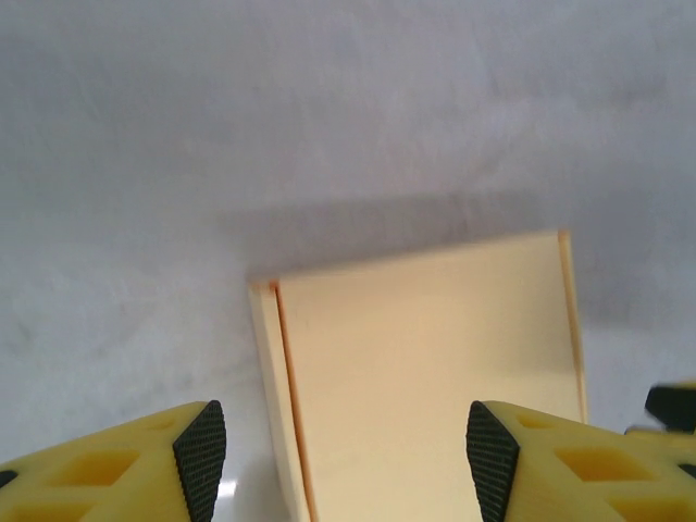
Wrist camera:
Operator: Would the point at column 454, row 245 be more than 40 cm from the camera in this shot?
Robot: No.
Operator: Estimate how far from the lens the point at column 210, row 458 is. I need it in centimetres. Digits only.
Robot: 8.4
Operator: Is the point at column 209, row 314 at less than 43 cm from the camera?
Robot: Yes.
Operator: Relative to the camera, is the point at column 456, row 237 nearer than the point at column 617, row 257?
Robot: Yes.
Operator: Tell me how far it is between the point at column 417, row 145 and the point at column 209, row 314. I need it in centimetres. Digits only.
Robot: 13.3
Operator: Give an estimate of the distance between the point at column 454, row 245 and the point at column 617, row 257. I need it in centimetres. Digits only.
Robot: 13.1
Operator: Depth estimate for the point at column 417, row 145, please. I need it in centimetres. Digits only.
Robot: 22.3
